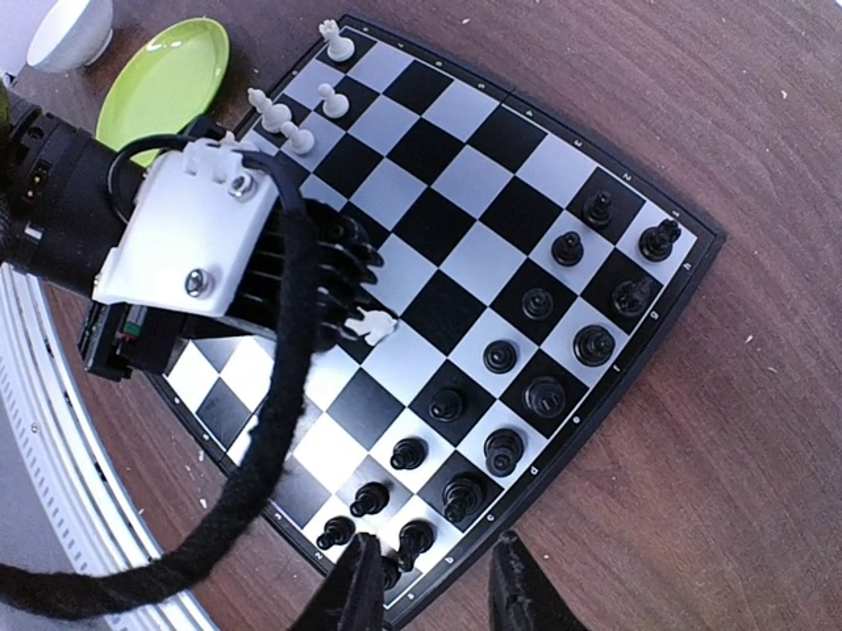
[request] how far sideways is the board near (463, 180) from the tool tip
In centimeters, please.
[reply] right 1.6 cm
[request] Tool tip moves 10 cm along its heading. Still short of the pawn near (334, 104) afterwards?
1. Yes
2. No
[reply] 1
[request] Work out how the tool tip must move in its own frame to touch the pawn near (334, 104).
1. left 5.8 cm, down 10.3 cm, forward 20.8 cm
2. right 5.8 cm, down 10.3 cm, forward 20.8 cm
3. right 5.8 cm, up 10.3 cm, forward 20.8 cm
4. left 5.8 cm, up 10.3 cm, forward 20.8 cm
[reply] 4
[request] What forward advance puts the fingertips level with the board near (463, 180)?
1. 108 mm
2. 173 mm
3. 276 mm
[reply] 2
